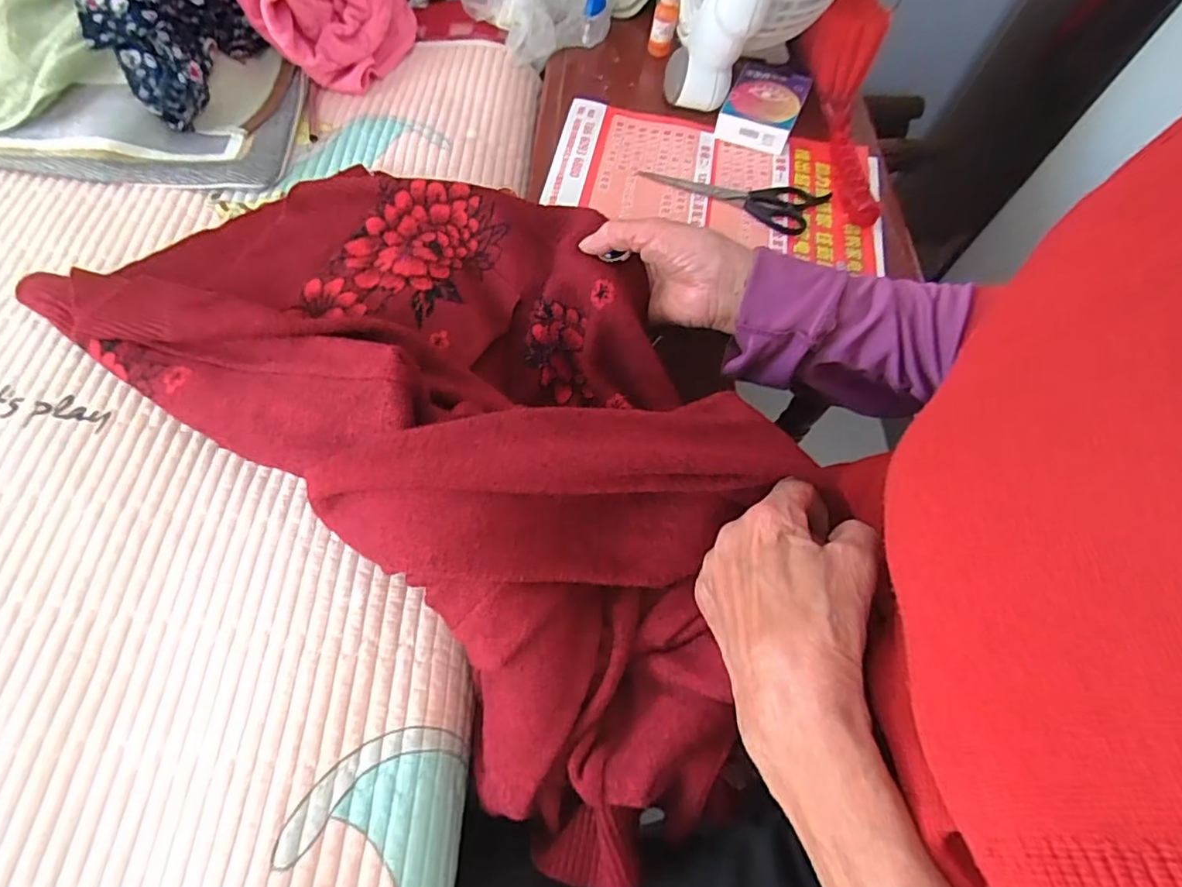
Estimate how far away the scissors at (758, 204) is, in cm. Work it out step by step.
Opposite edges: (640, 175), (831, 194)
Actual span across the line of sight ~ 17.1 cm
Span in pixels = sqrt((831 - 640)**2 + (194 - 175)**2) = 192 px
Focal length ~ 590 px
Depth = focal length * actual span / span in pixels = 590 * 17.1 / 192 = 52.5 cm
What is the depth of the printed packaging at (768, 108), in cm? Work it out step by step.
Opposite edges: (786, 65), (750, 149)
Actual span across the line of sight ~ 8.8 cm
Span in pixels = sqrt((786 - 750)**2 + (149 - 65)**2) = 91 px
Depth = focal length * actual span / span in pixels = 590 * 8.8 / 91 = 57.1 cm
